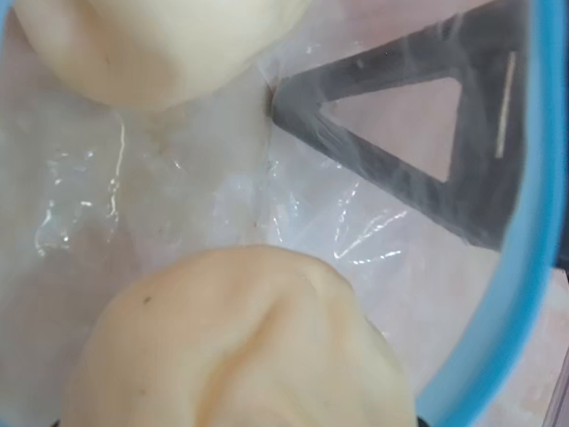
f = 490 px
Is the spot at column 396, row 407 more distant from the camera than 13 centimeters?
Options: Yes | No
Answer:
No
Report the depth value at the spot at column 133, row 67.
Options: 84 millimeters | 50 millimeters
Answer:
84 millimeters
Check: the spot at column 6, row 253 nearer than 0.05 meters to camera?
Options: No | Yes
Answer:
No
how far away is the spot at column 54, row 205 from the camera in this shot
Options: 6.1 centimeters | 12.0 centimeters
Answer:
12.0 centimeters
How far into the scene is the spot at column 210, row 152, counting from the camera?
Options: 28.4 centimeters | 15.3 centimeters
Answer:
15.3 centimeters
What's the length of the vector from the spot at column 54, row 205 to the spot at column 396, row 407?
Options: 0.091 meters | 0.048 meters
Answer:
0.091 meters
